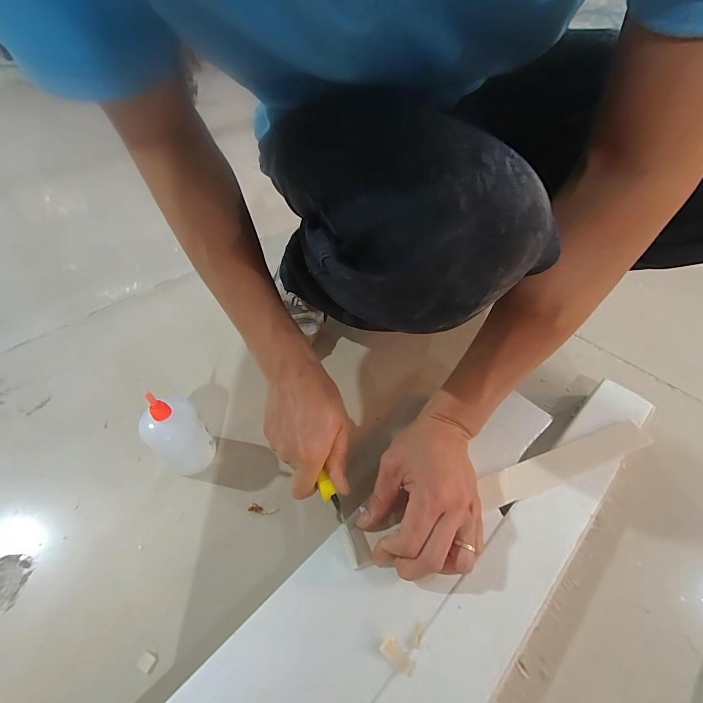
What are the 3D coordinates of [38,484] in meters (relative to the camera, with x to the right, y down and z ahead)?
(-0.355, 0.151, 0.393)

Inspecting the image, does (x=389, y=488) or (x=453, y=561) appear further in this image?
(x=389, y=488)

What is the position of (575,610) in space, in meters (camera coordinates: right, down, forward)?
(0.203, 0.235, 0.314)

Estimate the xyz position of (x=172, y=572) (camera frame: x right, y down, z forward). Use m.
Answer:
(-0.172, 0.212, 0.333)

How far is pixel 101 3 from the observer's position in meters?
0.197

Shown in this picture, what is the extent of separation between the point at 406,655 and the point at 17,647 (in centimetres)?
33.2

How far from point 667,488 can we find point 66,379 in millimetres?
768

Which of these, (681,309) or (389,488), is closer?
(389,488)

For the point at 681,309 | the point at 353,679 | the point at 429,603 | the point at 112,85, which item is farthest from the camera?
the point at 681,309

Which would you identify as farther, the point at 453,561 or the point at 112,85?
the point at 453,561

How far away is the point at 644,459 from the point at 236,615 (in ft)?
1.540

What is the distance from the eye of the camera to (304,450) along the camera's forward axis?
0.317 metres

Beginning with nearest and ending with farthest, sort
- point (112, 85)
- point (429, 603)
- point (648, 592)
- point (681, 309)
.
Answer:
point (112, 85)
point (429, 603)
point (648, 592)
point (681, 309)

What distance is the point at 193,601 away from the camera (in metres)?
0.319

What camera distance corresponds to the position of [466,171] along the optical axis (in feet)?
0.569

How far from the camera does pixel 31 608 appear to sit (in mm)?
317

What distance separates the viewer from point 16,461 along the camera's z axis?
408 mm

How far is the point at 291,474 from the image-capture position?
395mm

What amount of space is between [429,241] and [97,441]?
462mm

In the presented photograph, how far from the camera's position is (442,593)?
0.290m

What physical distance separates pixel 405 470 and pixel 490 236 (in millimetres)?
209

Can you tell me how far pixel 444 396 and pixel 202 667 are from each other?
28.9 centimetres

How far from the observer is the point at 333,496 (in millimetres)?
323
